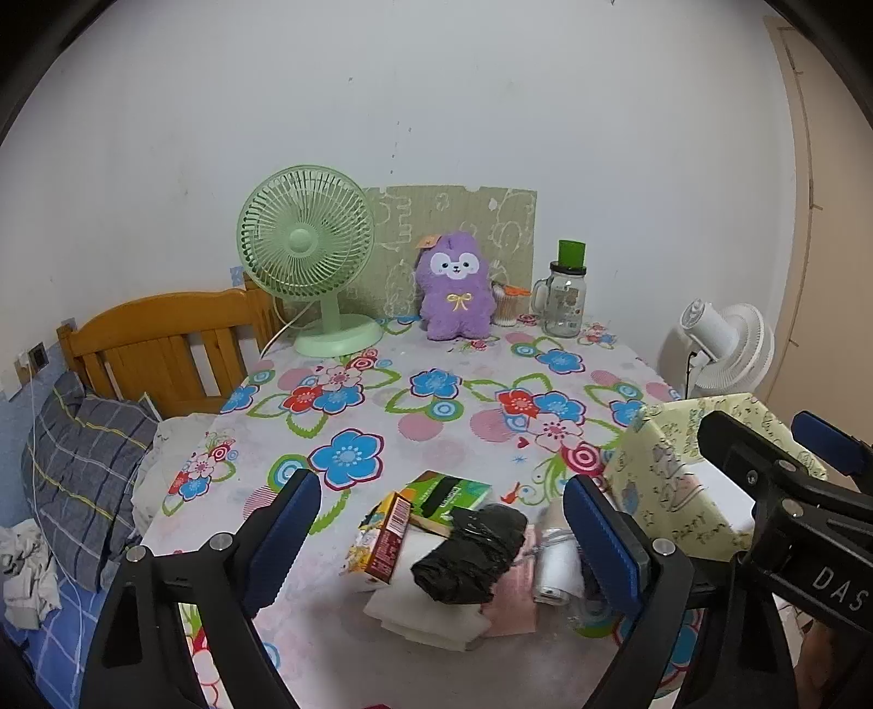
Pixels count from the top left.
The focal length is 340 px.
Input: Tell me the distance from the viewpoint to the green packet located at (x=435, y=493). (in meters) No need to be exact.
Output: 0.27 m
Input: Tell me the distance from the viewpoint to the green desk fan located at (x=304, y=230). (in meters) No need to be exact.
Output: 0.41 m
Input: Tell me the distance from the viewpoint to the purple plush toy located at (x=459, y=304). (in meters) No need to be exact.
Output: 0.59 m
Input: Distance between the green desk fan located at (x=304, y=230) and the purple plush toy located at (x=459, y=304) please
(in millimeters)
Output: 296 mm
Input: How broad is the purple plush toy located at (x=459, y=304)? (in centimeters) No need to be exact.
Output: 12 cm
